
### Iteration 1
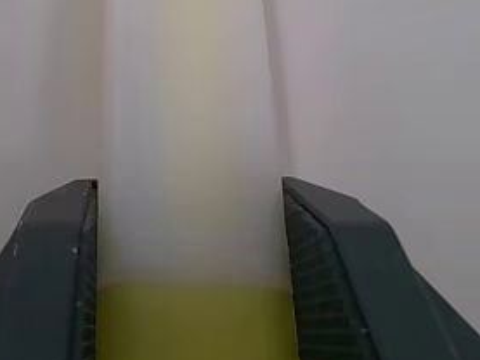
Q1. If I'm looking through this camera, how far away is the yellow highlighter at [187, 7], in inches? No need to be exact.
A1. 4 inches.

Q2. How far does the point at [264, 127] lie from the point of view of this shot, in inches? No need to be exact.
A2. I'd say 4 inches.

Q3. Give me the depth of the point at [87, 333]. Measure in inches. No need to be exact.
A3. Roughly 3 inches from the viewpoint.

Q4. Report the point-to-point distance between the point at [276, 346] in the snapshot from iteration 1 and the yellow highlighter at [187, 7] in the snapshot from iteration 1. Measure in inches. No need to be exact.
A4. Around 2 inches, point to point.


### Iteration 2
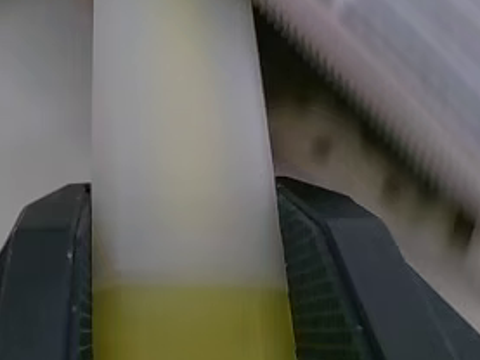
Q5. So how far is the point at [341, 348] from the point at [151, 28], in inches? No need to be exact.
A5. About 2 inches.

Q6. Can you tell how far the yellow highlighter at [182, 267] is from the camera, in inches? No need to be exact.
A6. Estimated at 3 inches.

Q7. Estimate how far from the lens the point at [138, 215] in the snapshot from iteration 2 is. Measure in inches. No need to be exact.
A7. The depth is 3 inches.

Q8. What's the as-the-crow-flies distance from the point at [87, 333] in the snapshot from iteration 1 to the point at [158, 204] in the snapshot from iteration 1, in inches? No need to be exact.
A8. About 1 inch.


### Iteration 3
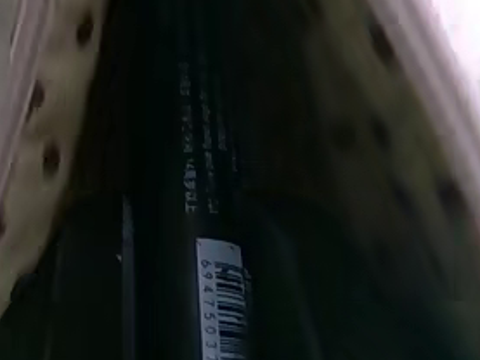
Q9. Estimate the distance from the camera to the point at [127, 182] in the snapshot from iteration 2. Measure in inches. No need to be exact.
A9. Its depth is about 3 inches.

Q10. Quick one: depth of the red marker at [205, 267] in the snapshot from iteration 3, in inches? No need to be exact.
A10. Close to 3 inches.

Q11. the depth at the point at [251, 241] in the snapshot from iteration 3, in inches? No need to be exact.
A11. Somewhere near 3 inches.

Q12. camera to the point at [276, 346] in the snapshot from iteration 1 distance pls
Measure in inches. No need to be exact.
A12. About 3 inches.

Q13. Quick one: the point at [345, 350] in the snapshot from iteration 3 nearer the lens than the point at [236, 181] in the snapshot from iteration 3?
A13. yes

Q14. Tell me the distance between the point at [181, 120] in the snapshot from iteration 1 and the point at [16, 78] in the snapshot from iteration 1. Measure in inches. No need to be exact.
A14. About 1 inch, straight-line.

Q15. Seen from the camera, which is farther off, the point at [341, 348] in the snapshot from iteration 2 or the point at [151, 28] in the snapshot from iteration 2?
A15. The farther one is the point at [151, 28] in the snapshot from iteration 2.

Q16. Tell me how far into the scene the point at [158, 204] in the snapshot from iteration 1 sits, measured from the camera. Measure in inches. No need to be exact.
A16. About 3 inches.

